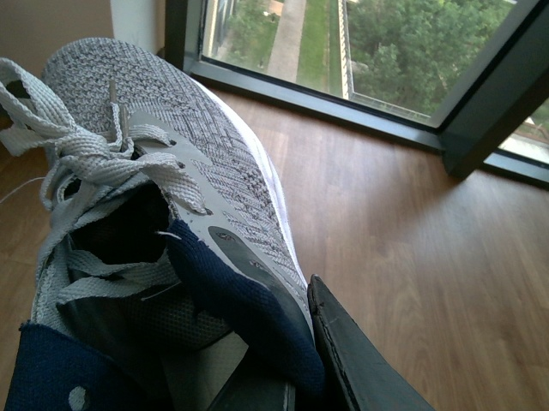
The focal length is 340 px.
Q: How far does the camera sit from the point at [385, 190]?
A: 0.927 m.
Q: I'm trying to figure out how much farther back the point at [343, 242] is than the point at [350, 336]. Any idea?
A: 0.702 m.
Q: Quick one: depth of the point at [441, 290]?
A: 0.770 m.
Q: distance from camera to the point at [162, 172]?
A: 0.091 m.
